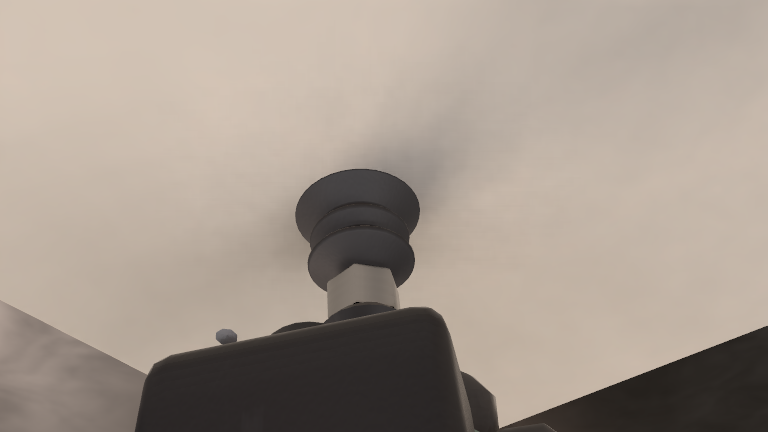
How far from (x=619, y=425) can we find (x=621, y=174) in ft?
1.642

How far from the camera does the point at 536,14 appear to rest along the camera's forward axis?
107mm

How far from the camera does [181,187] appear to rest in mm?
127

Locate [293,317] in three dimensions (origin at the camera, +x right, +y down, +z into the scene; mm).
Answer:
(-21, 24, 158)

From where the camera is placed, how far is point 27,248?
13.5 cm

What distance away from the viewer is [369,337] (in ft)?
0.213

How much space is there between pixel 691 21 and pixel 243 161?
80 millimetres

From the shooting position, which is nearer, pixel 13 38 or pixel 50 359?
pixel 13 38

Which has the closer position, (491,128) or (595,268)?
(491,128)

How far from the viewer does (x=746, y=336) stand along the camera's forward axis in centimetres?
48.8

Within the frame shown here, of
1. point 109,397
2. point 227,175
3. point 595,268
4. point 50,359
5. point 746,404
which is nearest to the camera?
point 227,175

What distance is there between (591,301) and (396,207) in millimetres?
62

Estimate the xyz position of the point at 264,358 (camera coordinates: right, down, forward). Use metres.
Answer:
(-0.012, 0.014, 0.066)

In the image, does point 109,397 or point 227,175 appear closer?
point 227,175

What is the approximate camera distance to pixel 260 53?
108 millimetres

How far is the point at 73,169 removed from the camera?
12.2 centimetres

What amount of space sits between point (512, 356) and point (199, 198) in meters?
0.093

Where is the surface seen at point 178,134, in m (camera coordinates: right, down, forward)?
(-0.036, -0.014, 0.118)

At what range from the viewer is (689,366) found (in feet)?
1.679

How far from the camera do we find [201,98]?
113 millimetres

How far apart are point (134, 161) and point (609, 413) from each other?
0.521 m

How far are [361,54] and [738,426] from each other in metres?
0.612

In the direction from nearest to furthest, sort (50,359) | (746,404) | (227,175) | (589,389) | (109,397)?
1. (227,175)
2. (589,389)
3. (50,359)
4. (109,397)
5. (746,404)
